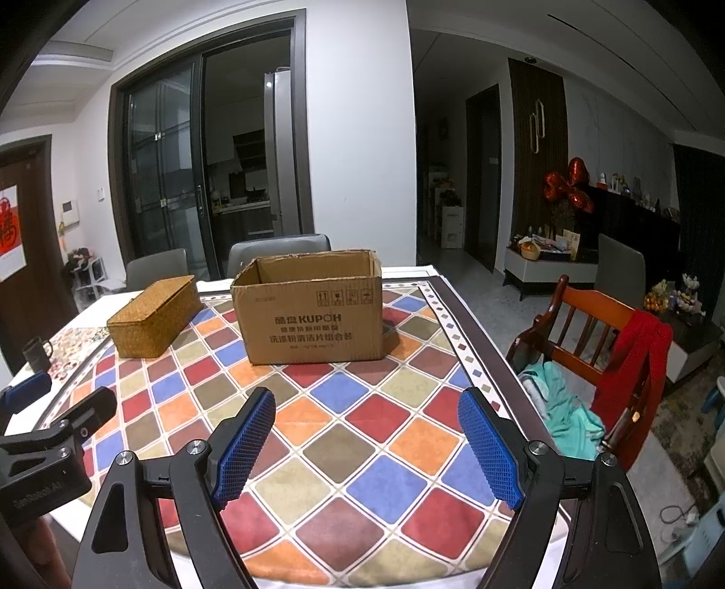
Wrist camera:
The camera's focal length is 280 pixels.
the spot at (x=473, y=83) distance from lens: 8ft
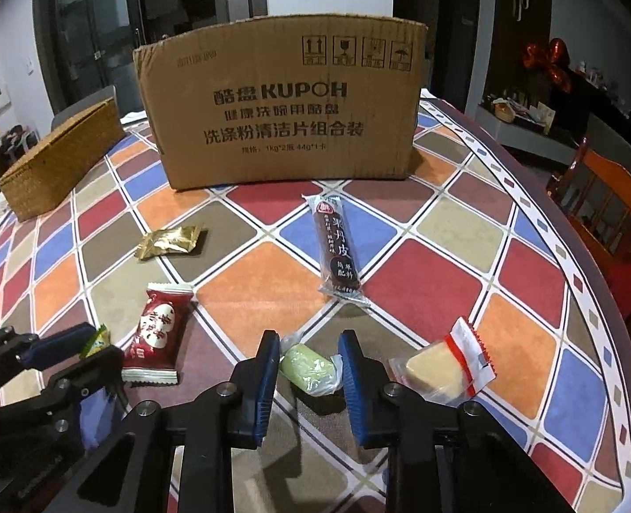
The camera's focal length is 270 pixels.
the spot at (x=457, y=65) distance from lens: 7ft
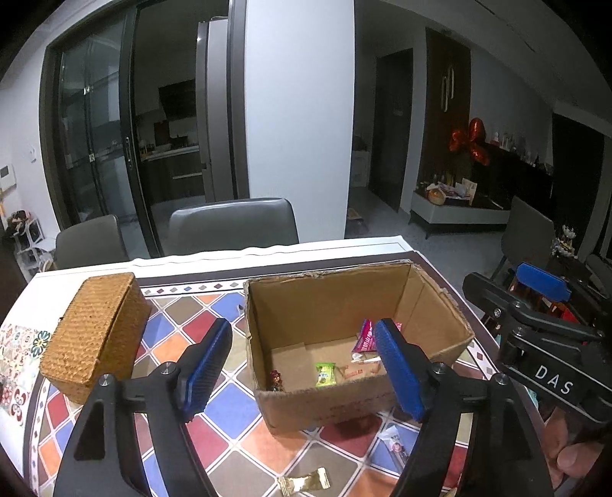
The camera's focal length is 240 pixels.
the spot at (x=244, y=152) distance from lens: 4ft
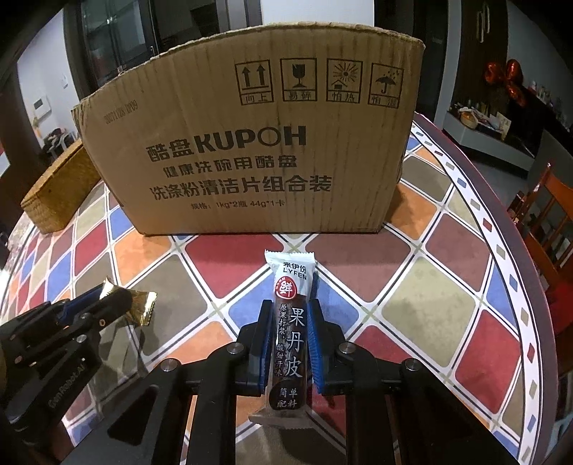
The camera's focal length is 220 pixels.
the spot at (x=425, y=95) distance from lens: 6ft
